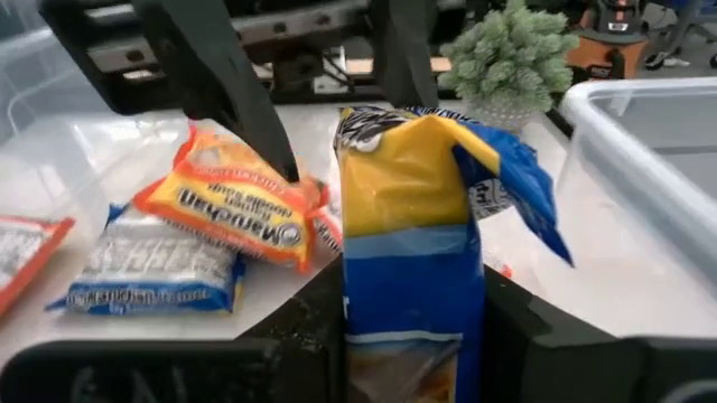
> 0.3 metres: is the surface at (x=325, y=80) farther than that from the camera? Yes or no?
Yes
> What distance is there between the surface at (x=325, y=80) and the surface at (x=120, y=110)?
0.414 metres
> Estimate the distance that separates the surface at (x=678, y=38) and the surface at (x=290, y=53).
3.688 metres
